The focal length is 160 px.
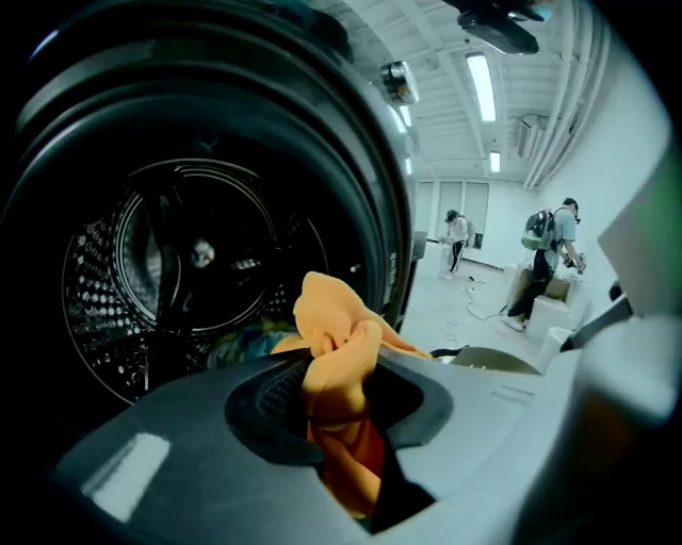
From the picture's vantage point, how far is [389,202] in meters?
0.164

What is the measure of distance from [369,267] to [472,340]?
1673 mm

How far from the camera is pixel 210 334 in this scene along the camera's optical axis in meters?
0.419

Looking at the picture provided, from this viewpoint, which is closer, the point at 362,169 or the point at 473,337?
the point at 362,169

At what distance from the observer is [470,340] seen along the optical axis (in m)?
1.152

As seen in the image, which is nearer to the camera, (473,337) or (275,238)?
(275,238)

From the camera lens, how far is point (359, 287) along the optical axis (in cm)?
20.6

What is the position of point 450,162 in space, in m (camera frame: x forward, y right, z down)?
(3.257, 3.002, -2.882)

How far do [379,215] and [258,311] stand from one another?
1.722 feet

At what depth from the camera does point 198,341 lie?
38.6cm

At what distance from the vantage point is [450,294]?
2058 mm

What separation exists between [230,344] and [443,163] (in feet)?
17.696

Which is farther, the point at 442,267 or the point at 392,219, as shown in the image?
the point at 442,267

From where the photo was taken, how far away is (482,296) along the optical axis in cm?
195.0

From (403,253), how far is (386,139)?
0.146m

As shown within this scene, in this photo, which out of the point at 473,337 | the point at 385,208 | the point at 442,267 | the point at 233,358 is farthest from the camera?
the point at 442,267

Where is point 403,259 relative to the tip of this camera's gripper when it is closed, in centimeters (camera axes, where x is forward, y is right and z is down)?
(11.2, 8.8, -7.0)

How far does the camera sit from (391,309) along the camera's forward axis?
0.827ft

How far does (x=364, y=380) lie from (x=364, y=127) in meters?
0.186

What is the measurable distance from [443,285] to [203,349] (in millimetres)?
2911

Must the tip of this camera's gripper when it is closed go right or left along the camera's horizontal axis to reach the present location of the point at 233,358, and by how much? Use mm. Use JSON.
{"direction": "left", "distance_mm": 173}

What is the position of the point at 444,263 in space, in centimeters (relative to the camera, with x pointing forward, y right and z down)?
(270.5, 203.9, -13.6)

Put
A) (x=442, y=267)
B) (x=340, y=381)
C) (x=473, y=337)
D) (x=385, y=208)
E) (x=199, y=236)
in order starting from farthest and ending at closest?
(x=442, y=267), (x=473, y=337), (x=199, y=236), (x=385, y=208), (x=340, y=381)

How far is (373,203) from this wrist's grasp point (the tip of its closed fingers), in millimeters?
129

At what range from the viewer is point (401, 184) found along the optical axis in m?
0.156

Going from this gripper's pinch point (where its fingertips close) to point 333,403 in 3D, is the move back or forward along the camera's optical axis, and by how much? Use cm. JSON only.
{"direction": "back", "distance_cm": 2.7}

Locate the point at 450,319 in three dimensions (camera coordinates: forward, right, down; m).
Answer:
(1.470, 1.208, 0.528)
